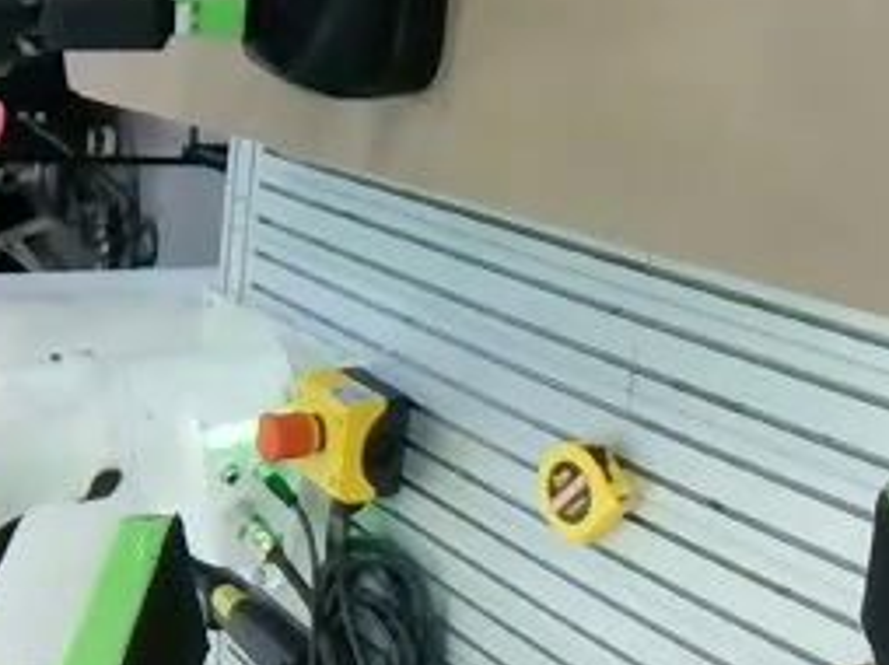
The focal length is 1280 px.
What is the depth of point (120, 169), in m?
3.288
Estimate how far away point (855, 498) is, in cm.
62.3
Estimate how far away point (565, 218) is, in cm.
59.4
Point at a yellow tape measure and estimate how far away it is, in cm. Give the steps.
Pixel: (586, 481)
Opposite edges: (588, 446), (588, 540)
Size in pixels = 540 − 446 = 94 px
Actual size ≈ 5.8 cm
Depth = focal length × actual size / size in pixels = 1280 × 5.8 / 94 = 79.0 cm
